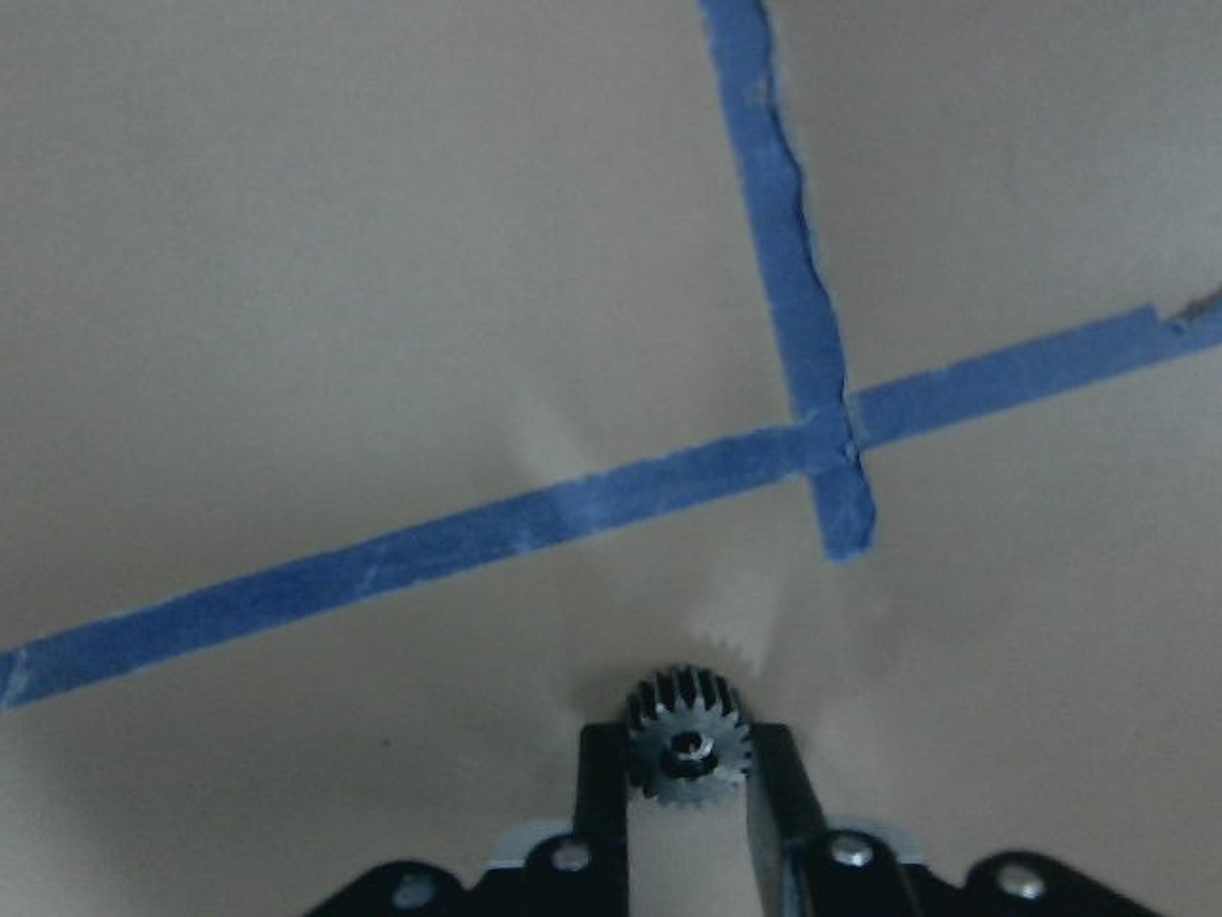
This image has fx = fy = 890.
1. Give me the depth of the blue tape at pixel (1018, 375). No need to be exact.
143 millimetres
